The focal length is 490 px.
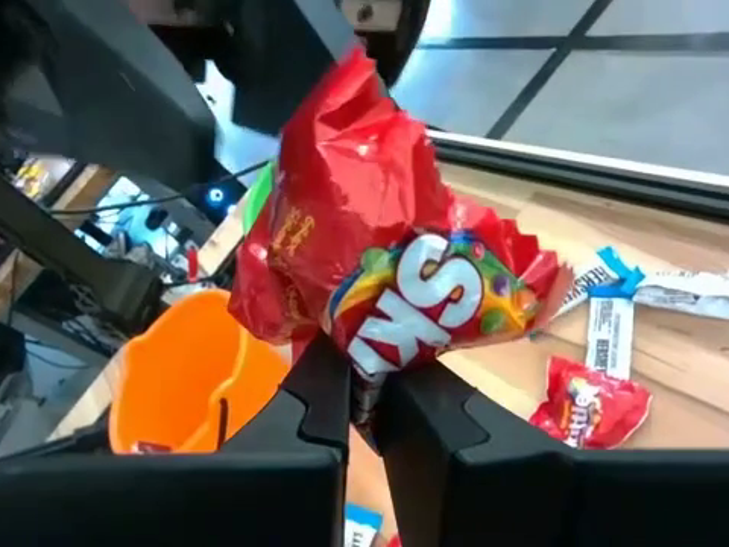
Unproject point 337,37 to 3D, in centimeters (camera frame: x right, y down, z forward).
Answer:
(-0.5, -4.7, 9.8)

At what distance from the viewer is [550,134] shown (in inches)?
66.48

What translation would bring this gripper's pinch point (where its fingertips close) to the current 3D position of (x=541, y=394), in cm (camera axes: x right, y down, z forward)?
(13.0, 7.3, 27.3)

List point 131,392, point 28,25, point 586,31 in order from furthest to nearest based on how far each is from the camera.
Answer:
point 586,31 → point 131,392 → point 28,25

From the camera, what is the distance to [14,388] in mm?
1881

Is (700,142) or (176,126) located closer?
(176,126)

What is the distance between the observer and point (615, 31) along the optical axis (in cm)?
179.0

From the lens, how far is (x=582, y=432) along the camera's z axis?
337 millimetres

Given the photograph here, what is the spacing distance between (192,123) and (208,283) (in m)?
0.65

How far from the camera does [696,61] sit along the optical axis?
60.51 inches

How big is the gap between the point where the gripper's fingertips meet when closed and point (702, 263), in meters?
0.36

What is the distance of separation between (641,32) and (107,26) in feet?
6.75

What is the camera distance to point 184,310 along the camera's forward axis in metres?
0.47

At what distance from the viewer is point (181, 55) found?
0.14m

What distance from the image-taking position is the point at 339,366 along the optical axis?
0.08 meters

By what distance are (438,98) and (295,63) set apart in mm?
2207

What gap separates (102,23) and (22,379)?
2.37 m

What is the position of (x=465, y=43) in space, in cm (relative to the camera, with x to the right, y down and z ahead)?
(45.8, -105.2, 229.3)

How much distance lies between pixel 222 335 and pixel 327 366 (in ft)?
1.41

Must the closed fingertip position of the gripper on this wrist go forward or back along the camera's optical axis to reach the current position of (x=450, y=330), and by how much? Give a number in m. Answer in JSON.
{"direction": "back", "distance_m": 0.029}

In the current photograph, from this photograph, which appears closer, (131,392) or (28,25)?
(28,25)

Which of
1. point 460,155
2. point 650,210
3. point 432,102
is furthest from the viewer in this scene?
point 432,102

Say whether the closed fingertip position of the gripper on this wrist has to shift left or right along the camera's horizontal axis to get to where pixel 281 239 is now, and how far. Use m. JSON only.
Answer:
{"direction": "left", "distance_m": 0.018}

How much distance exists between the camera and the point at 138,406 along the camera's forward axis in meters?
0.45

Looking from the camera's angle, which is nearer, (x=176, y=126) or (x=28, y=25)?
(x=176, y=126)

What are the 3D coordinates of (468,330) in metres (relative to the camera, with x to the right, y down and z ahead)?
(0.017, 0.009, 0.082)

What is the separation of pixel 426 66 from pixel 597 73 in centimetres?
86.8
